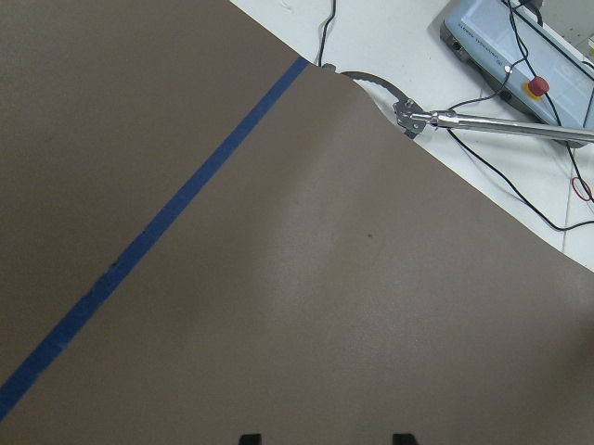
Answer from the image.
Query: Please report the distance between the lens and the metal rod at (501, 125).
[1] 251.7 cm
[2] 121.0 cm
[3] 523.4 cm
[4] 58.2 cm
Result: [4]
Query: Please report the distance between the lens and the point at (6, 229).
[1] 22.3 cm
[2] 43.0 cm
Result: [1]
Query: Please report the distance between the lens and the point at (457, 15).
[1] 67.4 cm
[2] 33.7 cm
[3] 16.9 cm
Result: [1]
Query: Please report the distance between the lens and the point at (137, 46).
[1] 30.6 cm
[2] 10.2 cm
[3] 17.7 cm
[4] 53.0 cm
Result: [1]
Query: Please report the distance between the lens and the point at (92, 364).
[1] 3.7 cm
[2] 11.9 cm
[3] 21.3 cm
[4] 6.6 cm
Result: [3]
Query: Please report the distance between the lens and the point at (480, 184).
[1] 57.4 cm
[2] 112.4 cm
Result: [1]
